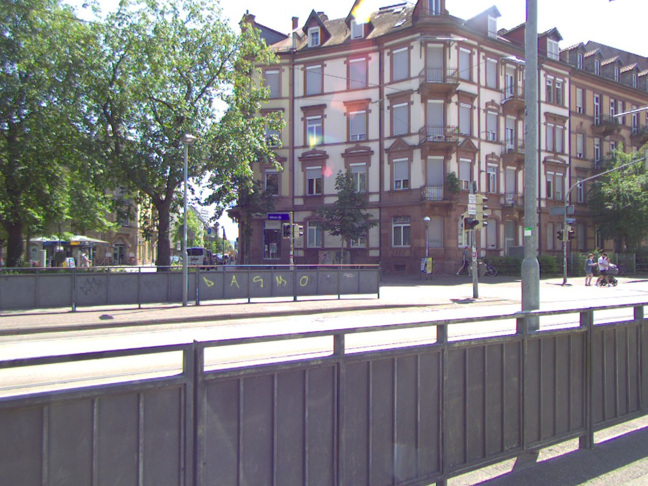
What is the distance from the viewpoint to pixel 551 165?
36.8 metres

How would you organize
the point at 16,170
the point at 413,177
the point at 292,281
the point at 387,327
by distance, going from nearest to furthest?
the point at 387,327 → the point at 292,281 → the point at 16,170 → the point at 413,177

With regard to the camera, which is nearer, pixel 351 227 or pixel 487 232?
pixel 351 227

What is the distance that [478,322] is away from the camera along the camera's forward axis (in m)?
9.62

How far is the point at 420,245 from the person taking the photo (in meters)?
30.4

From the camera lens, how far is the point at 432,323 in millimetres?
9573

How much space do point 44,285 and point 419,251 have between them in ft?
79.0

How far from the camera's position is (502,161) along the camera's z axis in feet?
111

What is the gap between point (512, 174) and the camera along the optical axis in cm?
3461

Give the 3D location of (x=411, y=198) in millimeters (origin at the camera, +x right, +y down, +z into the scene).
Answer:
(5791, -2806, 30566)

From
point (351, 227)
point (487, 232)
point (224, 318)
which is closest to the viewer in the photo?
point (224, 318)

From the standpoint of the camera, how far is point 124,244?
210ft

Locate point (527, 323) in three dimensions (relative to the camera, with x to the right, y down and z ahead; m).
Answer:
(4.22, 1.60, 9.70)

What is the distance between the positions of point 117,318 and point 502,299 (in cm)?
1096

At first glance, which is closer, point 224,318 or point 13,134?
point 224,318

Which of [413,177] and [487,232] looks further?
[487,232]

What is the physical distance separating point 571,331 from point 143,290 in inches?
364

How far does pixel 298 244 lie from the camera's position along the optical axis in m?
34.1

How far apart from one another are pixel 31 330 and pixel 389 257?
2534 centimetres

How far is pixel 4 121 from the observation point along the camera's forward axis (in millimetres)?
19409

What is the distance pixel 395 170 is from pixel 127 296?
2368 centimetres

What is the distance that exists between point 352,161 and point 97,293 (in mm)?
24556

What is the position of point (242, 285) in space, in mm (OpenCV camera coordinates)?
(-2219, 1112, 12256)
